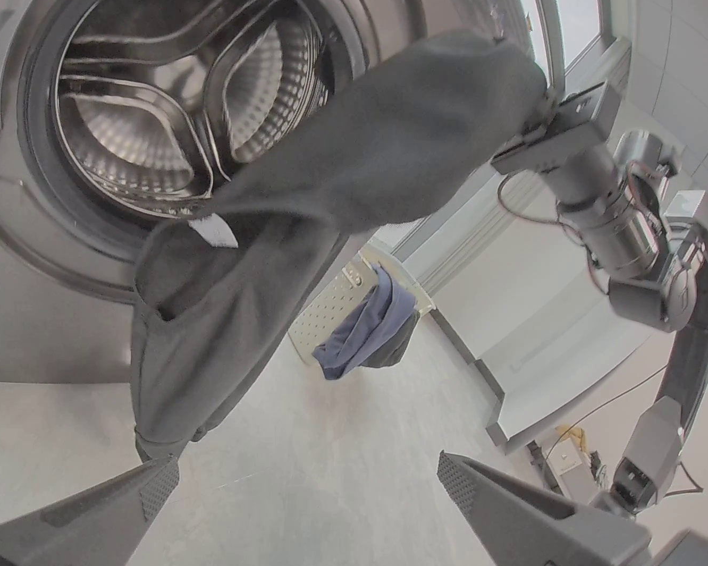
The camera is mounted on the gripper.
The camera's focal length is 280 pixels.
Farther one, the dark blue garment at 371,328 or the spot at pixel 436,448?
the spot at pixel 436,448
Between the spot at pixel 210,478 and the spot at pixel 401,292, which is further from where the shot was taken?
the spot at pixel 401,292
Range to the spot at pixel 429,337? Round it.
around 200 centimetres
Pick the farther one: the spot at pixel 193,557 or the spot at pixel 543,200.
the spot at pixel 543,200
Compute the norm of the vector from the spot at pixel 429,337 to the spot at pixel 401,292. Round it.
around 146 centimetres
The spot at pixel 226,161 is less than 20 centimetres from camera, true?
no
